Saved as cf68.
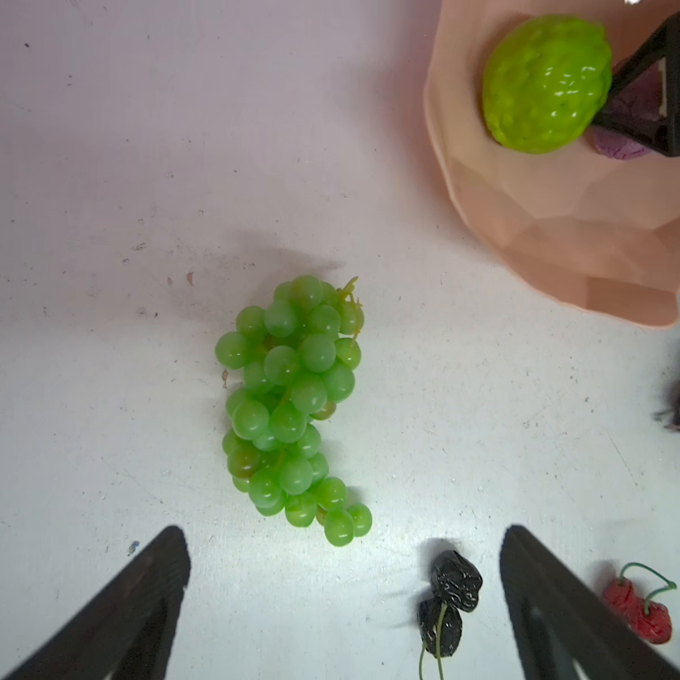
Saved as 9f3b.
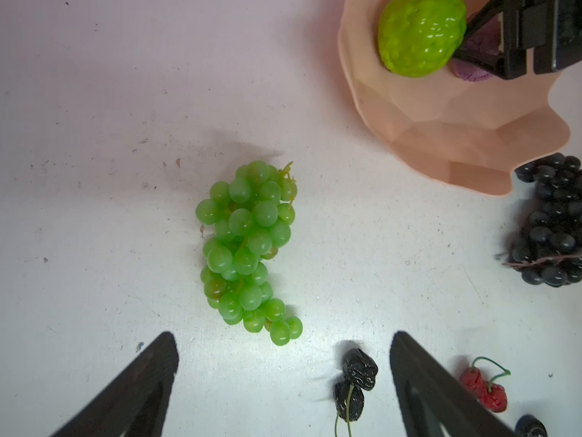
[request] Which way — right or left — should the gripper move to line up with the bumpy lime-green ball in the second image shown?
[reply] right
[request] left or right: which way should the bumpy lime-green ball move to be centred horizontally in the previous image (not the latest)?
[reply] left
